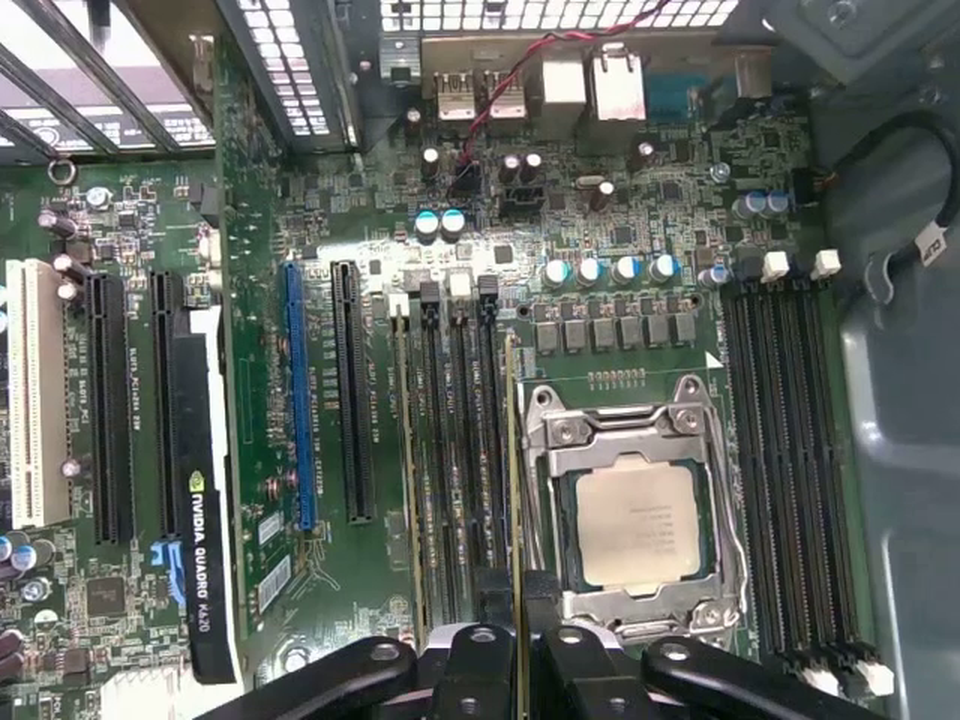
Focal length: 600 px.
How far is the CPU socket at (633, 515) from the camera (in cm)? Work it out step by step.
Actual size ≈ 7.5 cm
Edge pixels: (529, 523), (732, 508)
Size in pixels = √((732 - 529)² + (523 - 508)²) = 204 px
Depth = focal length × actual size / size in pixels = 600 × 7.5 / 204 = 22.1 cm
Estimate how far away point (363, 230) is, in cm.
21.6
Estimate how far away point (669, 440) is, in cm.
21.4
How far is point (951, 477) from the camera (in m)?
0.190
